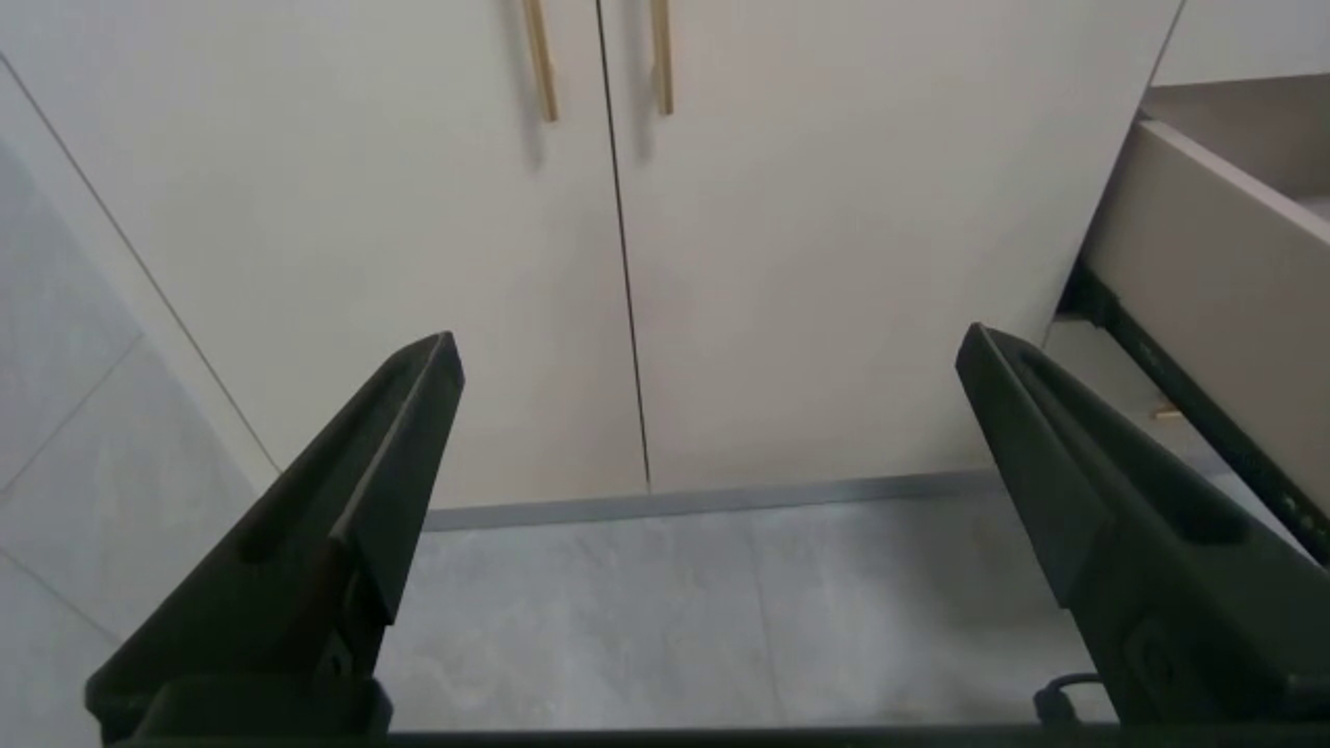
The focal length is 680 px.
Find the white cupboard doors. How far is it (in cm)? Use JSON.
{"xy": [832, 210], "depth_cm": 56.2}
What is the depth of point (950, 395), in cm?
72.0
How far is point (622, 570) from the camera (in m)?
0.835
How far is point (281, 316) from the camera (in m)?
0.585
